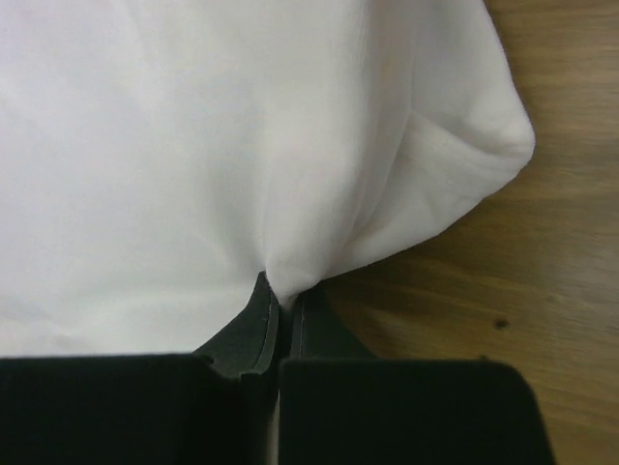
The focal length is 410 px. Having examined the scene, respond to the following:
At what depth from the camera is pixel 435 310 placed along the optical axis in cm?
13.7

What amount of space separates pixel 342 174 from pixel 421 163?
0.91 inches

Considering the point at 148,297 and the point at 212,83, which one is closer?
the point at 212,83

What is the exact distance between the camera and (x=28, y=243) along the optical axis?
7.14 inches

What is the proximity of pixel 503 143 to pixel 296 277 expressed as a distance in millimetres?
67

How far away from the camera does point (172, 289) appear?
16.2 cm

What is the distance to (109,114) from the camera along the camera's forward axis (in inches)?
5.96

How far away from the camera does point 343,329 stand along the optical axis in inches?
3.62

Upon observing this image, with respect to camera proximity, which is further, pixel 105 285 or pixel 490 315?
pixel 105 285

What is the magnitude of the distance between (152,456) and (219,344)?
0.06m

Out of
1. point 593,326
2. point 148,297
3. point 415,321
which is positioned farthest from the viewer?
point 148,297

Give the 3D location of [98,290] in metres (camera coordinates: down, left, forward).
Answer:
(0.025, 0.091, 0.175)

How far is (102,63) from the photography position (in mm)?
146

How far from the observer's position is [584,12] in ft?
0.31

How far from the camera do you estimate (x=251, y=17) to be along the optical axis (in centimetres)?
12.3

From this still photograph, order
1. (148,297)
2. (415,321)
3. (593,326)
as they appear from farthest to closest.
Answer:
(148,297) → (415,321) → (593,326)

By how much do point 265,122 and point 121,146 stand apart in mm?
61

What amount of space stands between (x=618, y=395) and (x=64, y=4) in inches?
8.92

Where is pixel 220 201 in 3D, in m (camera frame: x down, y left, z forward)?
(-0.011, 0.031, 0.143)

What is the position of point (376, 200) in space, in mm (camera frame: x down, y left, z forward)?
(-9, -20, 119)

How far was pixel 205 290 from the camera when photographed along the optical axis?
0.16 m

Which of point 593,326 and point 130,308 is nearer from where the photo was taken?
point 593,326

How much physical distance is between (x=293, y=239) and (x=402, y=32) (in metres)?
0.06
